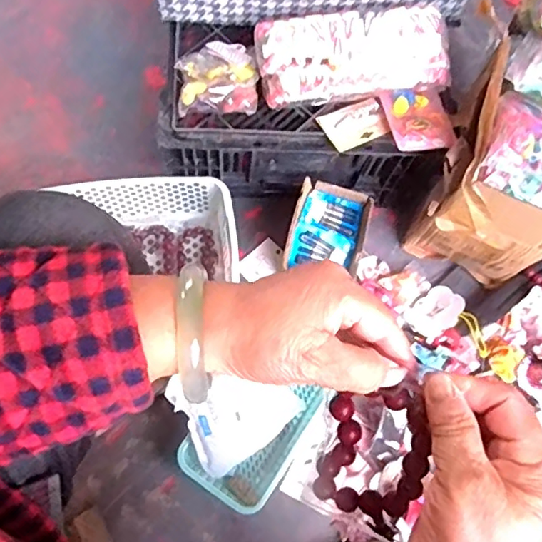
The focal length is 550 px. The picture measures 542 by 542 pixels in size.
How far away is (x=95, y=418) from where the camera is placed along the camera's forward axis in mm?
282

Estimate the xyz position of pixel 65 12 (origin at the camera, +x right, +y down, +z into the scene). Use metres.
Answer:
(-0.362, -0.456, 0.968)

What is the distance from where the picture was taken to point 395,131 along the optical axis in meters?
0.686

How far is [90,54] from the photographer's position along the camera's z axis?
0.947 metres

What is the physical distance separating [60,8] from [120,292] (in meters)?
0.897

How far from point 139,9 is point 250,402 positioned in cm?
70.2

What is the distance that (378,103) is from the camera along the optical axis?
717mm

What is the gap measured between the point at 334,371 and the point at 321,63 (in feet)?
1.593

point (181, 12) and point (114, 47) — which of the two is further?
point (114, 47)

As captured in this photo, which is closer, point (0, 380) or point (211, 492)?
point (0, 380)

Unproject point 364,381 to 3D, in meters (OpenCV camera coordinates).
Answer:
(0.047, 0.056, 0.275)

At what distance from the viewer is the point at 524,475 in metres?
0.253

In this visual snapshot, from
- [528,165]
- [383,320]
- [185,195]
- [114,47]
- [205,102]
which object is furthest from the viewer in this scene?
[114,47]

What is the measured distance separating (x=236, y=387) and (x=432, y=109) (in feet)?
1.419

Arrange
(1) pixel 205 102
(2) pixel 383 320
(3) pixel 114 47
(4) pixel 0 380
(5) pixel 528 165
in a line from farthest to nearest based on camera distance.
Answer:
(3) pixel 114 47, (1) pixel 205 102, (5) pixel 528 165, (2) pixel 383 320, (4) pixel 0 380

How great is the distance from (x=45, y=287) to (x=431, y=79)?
1.907 feet

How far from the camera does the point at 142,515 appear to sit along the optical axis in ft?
2.400

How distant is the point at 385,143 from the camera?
71.1cm

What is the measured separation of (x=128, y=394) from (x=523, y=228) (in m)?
0.539

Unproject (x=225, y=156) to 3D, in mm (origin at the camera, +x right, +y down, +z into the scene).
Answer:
(-62, -158, 757)

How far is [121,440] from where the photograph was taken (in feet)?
2.452

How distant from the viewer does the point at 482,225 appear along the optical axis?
2.189 ft

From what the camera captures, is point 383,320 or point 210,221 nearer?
point 383,320
